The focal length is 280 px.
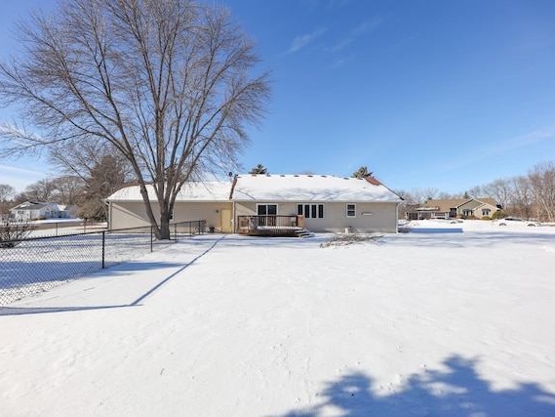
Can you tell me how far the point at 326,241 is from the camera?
52.5 ft

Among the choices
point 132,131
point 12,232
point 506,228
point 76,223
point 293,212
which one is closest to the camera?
point 12,232

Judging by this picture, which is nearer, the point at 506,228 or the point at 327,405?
the point at 327,405

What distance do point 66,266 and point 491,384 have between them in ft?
32.8

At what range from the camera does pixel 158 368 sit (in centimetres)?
270

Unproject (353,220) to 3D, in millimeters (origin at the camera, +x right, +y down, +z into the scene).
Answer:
(5845, 898, 21942)

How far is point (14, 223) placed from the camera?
1311cm

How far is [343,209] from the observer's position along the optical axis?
71.9ft

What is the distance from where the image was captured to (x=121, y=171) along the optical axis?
25385mm

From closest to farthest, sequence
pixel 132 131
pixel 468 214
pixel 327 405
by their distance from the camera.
pixel 327 405, pixel 132 131, pixel 468 214

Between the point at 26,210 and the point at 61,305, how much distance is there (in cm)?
7797

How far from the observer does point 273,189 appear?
75.4 ft

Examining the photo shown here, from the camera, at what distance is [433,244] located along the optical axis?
1461 cm

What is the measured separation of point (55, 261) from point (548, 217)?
204ft

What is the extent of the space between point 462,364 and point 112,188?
3077 cm

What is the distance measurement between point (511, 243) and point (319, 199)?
11341mm

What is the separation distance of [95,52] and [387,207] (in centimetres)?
2116

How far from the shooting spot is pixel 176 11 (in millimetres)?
15102

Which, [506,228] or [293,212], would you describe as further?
[506,228]

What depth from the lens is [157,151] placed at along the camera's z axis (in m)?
16.7

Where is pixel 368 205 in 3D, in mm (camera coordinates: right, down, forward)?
(7011, -230, 22098)

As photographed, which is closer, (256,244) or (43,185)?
(256,244)

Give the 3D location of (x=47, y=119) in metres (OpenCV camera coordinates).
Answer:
(-12.04, -4.65, 14.49)
